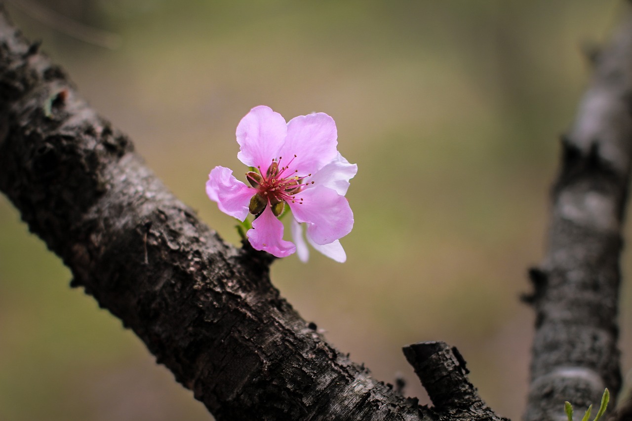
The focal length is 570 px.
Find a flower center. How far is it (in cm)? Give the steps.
Location: (275, 187)
Edge pixels: (249, 206), (310, 173)
Size in pixels = sqrt((310 - 249)^2 + (206 - 173)^2) = 69 px
True size: about 1.5 cm
Depth = focal length * true size / size in pixels = 570 * 1.5 / 69 = 12.4 cm
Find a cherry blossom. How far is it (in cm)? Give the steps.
Location: (288, 184)
Edge pixels: (253, 108), (337, 261)
Size in pixels = sqrt((337 - 253)^2 + (261 - 108)^2) = 175 px
True size: about 3.7 cm
Depth = focal length * true size / size in pixels = 570 * 3.7 / 175 = 12.1 cm
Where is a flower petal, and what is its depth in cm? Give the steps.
Location: (260, 136)
Edge pixels: (253, 166), (268, 107)
Size in pixels = sqrt((268 - 253)^2 + (166 - 107)^2) = 61 px
True size: about 1.3 cm
Depth = focal length * true size / size in pixels = 570 * 1.3 / 61 = 12.1 cm
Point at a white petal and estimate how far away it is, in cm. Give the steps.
Location: (335, 174)
Edge pixels: (308, 182), (357, 168)
Size in pixels = sqrt((357 - 308)^2 + (182 - 168)^2) = 51 px
True size: about 1.1 cm
Depth = focal length * true size / size in pixels = 570 * 1.1 / 51 = 12.3 cm
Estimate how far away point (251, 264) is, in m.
0.131
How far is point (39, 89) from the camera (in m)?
0.151
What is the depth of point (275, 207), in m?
0.125
